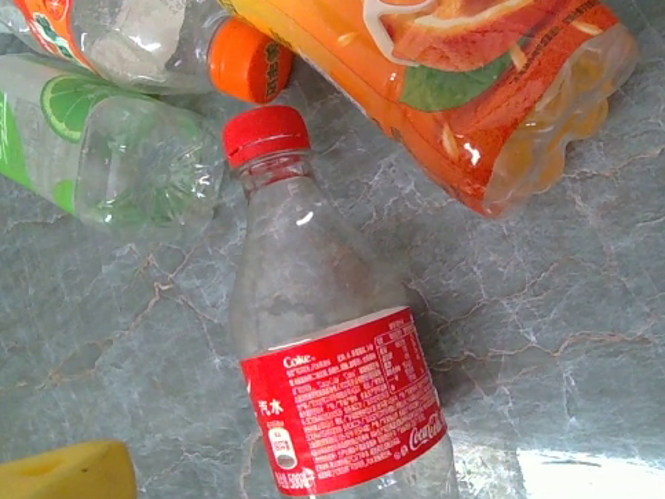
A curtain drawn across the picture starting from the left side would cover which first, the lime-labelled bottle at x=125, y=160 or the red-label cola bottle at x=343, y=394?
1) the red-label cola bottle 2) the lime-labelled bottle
2
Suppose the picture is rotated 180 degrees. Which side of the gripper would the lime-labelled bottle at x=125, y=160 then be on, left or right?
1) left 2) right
2
